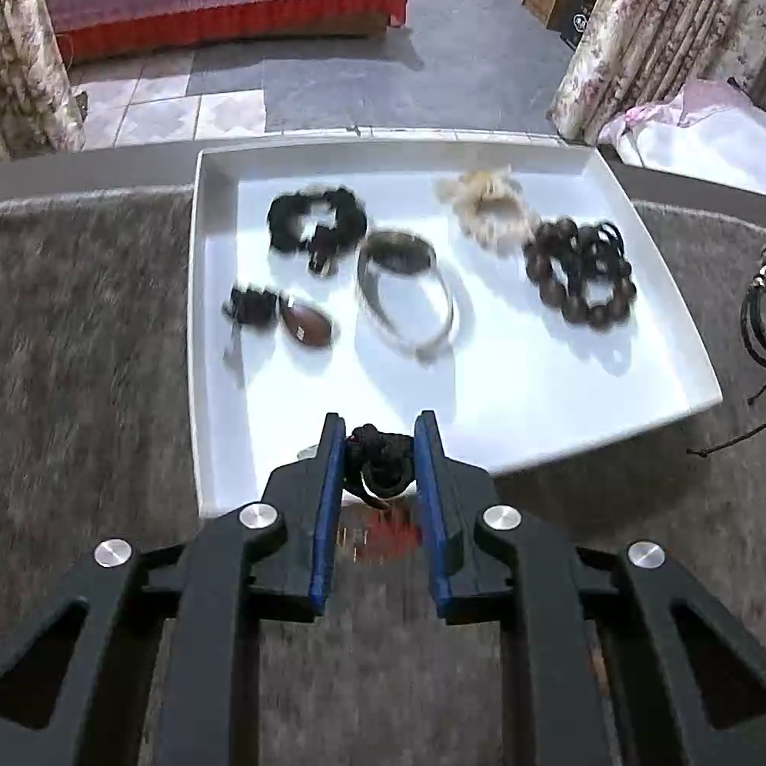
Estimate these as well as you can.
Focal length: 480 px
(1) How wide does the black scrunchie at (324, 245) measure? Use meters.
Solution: about 0.064 meters
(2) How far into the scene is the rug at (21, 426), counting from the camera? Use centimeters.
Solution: about 22.5 centimeters
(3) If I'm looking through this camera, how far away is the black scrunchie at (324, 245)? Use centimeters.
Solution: about 29.7 centimeters
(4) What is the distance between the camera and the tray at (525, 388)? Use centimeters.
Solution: about 28.5 centimeters
